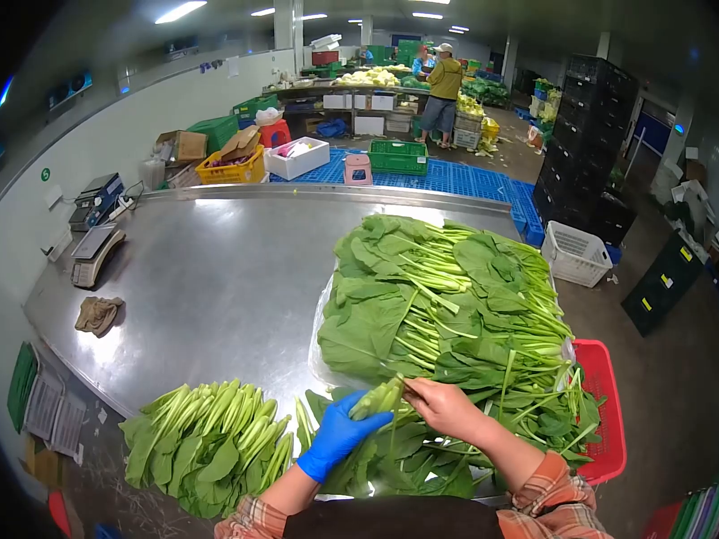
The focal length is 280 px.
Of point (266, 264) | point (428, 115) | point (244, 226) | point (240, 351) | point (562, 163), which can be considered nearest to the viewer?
point (240, 351)

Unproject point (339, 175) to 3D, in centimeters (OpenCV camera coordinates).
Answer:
(-21.1, -95.5, 269.9)

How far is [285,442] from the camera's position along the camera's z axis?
0.490 m

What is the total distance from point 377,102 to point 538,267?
12.285 feet

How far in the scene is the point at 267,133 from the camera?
8.862ft

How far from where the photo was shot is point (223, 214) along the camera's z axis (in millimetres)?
1108

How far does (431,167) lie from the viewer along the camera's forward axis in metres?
2.725

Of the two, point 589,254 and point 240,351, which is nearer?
point 240,351

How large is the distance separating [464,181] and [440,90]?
1549 millimetres

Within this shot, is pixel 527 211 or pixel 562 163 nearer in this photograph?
pixel 562 163

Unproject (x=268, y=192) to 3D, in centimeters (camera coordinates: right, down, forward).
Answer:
(-43.1, -35.6, 120.7)

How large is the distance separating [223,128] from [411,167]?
197.3 cm

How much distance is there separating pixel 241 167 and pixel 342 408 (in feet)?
6.927

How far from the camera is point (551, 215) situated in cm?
186.6

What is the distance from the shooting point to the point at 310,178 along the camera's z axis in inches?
105.09

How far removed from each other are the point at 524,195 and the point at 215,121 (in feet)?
10.892

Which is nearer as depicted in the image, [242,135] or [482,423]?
[482,423]

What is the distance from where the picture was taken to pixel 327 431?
1.015 feet

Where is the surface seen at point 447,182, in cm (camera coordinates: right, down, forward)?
(86.0, -87.4, 255.7)

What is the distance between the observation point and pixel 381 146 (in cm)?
283.2

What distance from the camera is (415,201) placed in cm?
110.6

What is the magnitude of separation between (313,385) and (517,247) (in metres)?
0.613

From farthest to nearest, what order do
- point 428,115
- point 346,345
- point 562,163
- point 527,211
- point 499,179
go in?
1. point 428,115
2. point 499,179
3. point 527,211
4. point 562,163
5. point 346,345
